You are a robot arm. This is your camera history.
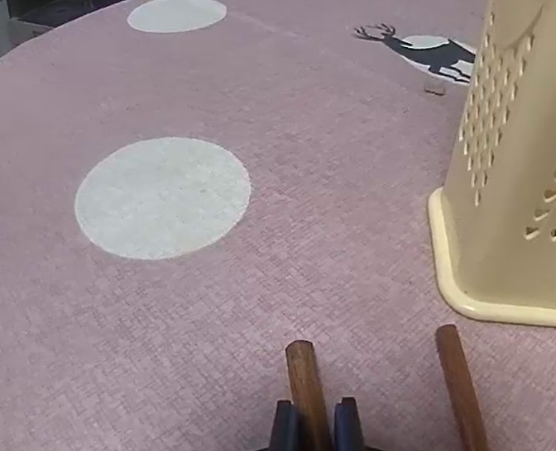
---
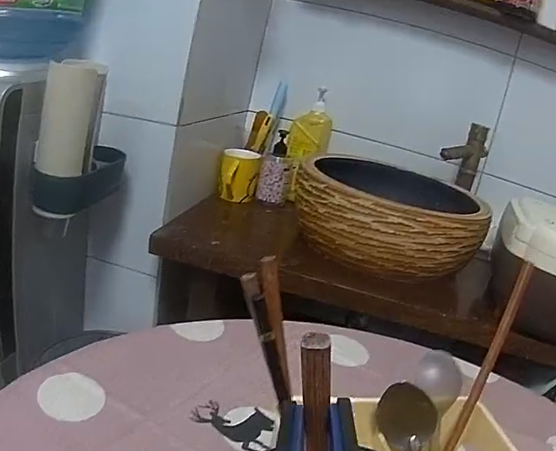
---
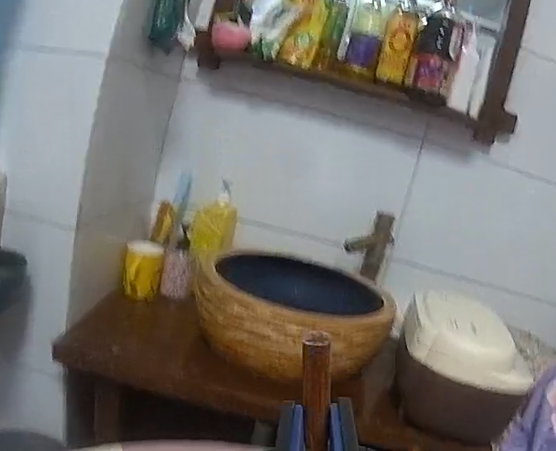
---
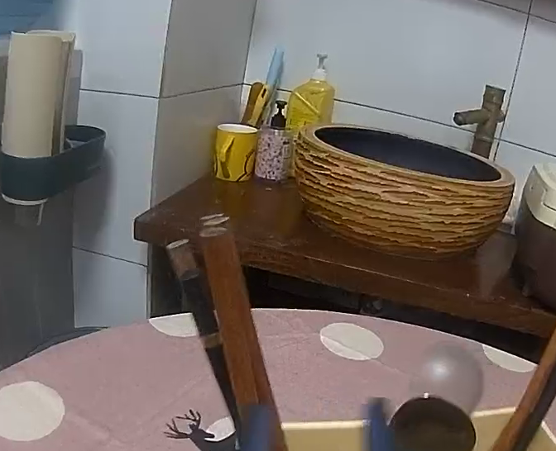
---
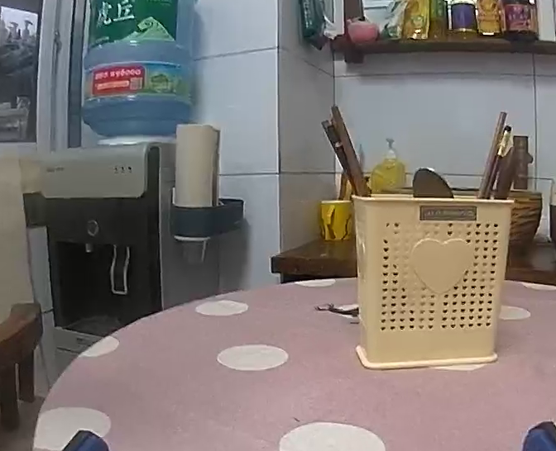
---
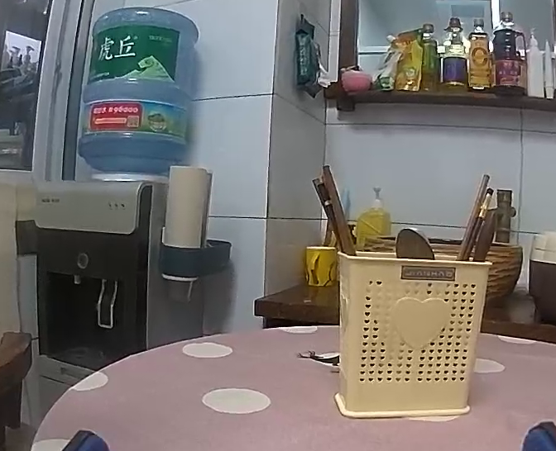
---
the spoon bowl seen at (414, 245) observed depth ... 50.5 cm.
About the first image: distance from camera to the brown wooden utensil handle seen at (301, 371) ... 13.7 cm.
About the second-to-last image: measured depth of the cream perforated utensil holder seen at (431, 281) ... 43.5 cm.
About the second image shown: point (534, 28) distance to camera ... 96.3 cm.
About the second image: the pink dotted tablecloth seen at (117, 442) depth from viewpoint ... 41.1 cm.
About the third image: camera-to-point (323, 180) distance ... 119.4 cm.
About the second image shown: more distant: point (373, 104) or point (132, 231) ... Point (373, 104).
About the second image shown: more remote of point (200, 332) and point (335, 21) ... Point (335, 21).
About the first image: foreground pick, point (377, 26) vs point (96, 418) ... Point (96, 418).
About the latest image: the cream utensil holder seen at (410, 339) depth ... 45.7 cm.
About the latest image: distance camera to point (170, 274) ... 104.5 cm.
